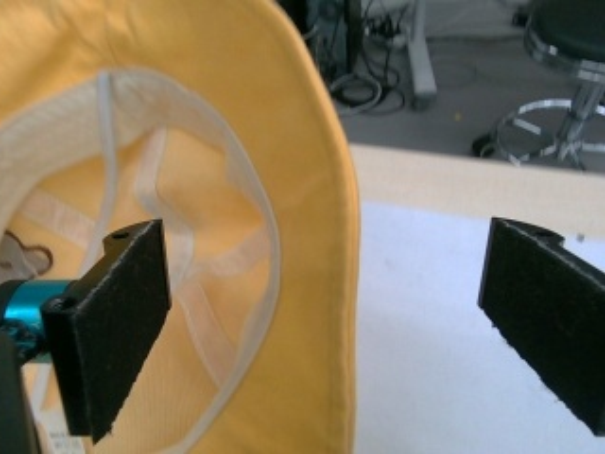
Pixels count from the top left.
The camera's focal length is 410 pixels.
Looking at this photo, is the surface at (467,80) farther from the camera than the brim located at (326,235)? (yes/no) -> Yes
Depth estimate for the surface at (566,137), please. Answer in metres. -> 1.023 metres
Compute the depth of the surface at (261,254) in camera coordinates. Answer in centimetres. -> 19.8 centimetres
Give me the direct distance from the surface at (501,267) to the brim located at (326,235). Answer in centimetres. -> 4.2 centimetres
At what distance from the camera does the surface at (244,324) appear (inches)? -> 7.3 inches
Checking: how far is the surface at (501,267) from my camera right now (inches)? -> 3.9 inches
